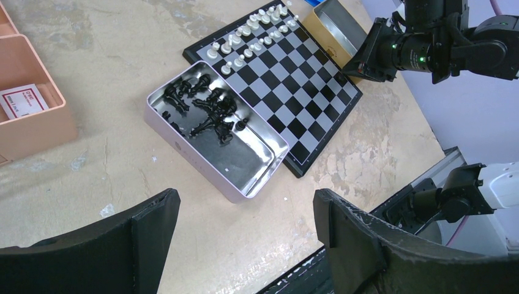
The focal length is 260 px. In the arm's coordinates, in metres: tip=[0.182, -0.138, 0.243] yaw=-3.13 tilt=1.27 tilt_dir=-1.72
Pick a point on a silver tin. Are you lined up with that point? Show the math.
Silver tin: pixel (248, 166)
Spot straight below the gripper: (176, 231)
Gap right in the picture ≈ 0.097 m
Gap up in the picture ≈ 0.105 m
Picture right, in the arm's axes = (cos(yaw), sin(yaw)) = (cos(-3.13), sin(-3.13)) = (-1.000, -0.012)
Picture up, in the arm's axes = (-sin(yaw), cos(yaw)) = (0.012, -1.000)
Move = gap right * picture right + gap up * picture up = 0.097 * (-1.000, -0.012) + 0.105 * (0.012, -1.000) = (-0.096, -0.106) m
Goal = tip + move = (0.182, -0.138) + (-0.096, -0.106) = (0.086, -0.244) m
Distance to move = sqrt((-0.096)^2 + (-0.106)^2) = 0.143 m
Lined up (within 0.02 m)? 0.143 >= 0.02, so no
